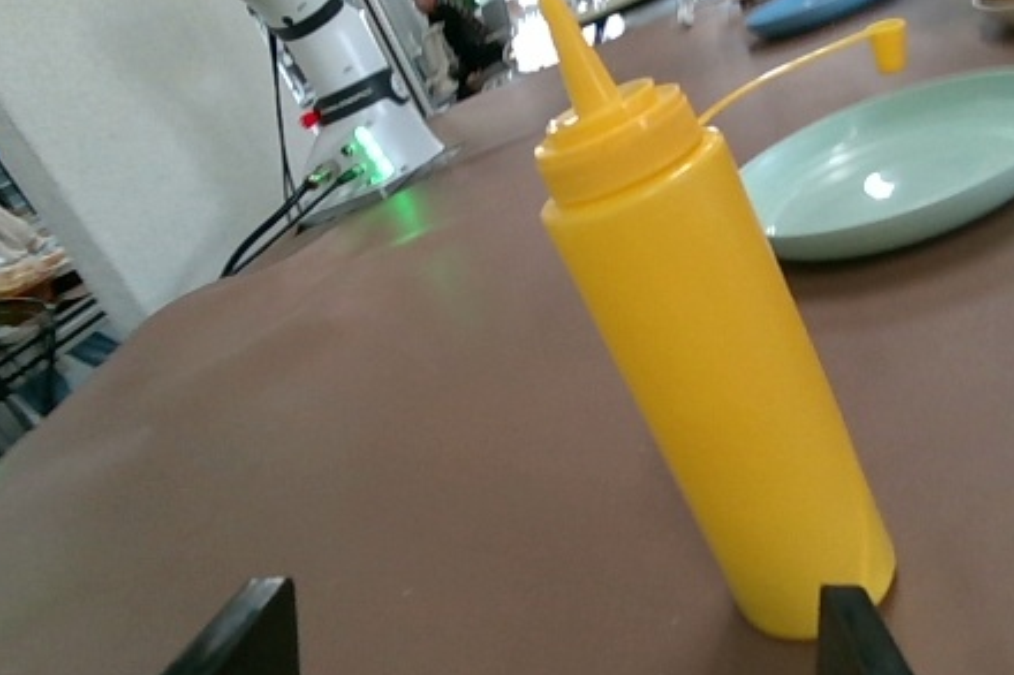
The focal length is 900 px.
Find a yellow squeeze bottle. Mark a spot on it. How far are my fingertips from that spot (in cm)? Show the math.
Where the fingertips would meet: pixel (564, 603), depth ~ 16.4 cm
Yellow squeeze bottle: pixel (651, 222), depth ~ 19.4 cm
Forward = object depth - fingertip depth = 19.4 - 16.4 = 3.0 cm
Right of the fingertips ~ 1.7 cm
Down from the fingertips ~ -7.2 cm
Total distance = sqrt(forward**2 + right**2 + down**2) = sqrt(3.0**2 + 1.7**2 + (-7.2)**2) = 8.0 cm
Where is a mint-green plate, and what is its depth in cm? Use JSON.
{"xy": [902, 169], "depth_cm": 49.9}
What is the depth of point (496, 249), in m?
0.724
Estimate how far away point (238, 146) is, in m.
1.536
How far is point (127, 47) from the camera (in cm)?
134.8
